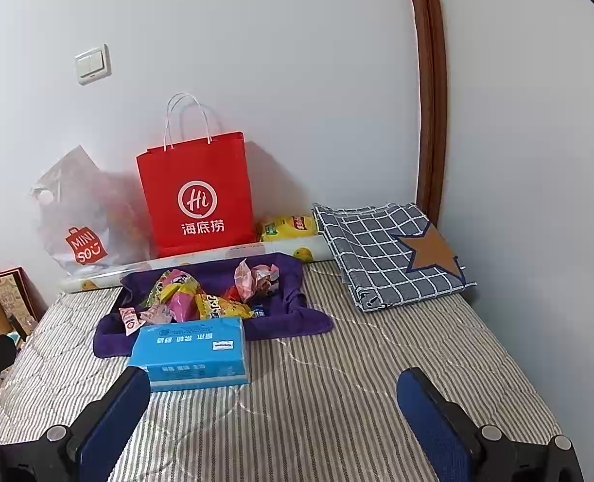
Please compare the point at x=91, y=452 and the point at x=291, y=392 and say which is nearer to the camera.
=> The point at x=91, y=452.
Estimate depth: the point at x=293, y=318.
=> Around 43.6 cm.
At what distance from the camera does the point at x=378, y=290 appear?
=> Around 49.5 cm.
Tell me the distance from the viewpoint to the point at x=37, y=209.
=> Around 48.2 cm.
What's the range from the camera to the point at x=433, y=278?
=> Around 52.8 cm.
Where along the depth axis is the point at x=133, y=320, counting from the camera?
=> Around 41.1 cm.
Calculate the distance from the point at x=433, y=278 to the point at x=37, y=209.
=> Around 85.1 cm.
